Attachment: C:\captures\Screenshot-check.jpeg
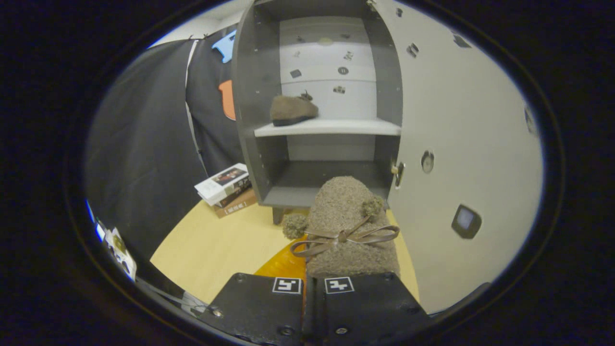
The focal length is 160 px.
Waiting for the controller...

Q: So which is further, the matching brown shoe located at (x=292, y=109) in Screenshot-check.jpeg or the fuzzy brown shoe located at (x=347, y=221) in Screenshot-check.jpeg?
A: matching brown shoe
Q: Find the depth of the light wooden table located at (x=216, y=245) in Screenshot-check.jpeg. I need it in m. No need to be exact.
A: 0.37
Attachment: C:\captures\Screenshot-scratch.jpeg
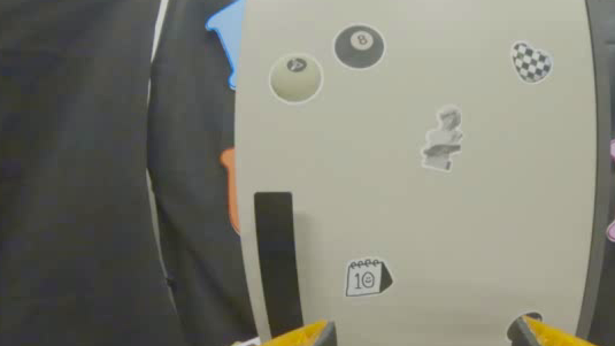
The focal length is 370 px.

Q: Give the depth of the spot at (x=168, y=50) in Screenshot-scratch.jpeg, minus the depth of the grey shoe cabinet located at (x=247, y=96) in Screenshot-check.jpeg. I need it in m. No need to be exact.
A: 0.85
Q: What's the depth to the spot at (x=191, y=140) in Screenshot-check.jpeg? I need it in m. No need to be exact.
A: 0.74
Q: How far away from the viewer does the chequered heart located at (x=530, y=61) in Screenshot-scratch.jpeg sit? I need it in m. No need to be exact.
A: 0.26
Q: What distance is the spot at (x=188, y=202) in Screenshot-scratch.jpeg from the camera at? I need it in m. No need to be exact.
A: 1.08
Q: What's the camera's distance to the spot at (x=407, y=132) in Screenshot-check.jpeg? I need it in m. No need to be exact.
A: 0.26
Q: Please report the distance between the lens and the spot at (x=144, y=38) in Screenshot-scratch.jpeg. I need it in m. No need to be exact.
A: 1.08
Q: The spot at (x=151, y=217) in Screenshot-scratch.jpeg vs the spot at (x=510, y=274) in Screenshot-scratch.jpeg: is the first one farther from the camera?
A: yes
